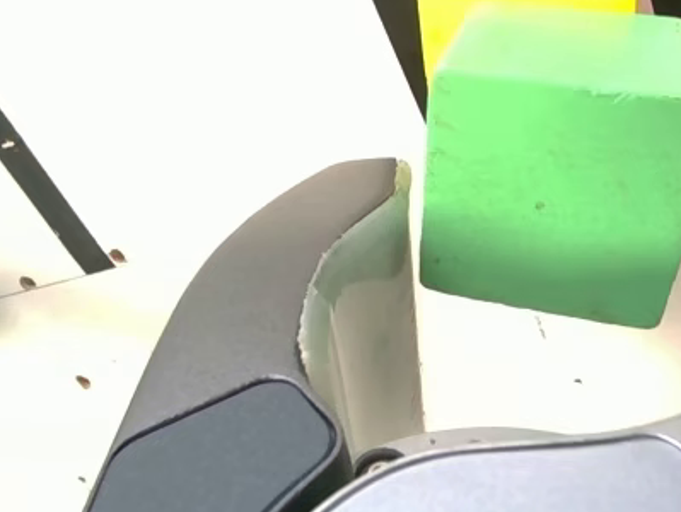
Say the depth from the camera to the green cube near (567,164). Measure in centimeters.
Looks like 8.9 centimeters.
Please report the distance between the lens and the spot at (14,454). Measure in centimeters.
Maybe 45.9 centimeters.
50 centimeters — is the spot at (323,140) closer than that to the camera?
yes
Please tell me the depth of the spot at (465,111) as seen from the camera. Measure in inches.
The depth is 3.6 inches.
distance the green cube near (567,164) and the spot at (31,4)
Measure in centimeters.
Around 23.3 centimeters.
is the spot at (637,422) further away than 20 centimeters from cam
yes
